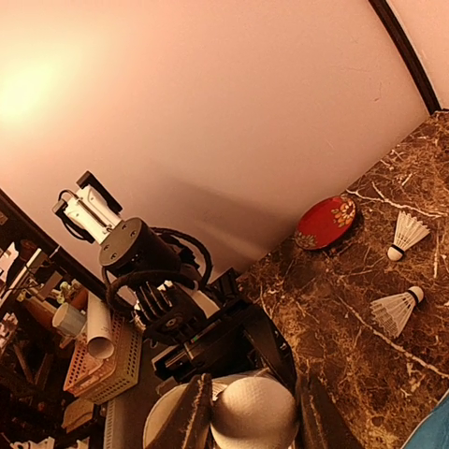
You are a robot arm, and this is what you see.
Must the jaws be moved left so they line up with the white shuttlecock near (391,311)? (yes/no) no
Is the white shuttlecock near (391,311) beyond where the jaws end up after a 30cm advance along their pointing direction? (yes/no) no
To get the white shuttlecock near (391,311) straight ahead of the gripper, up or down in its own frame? down
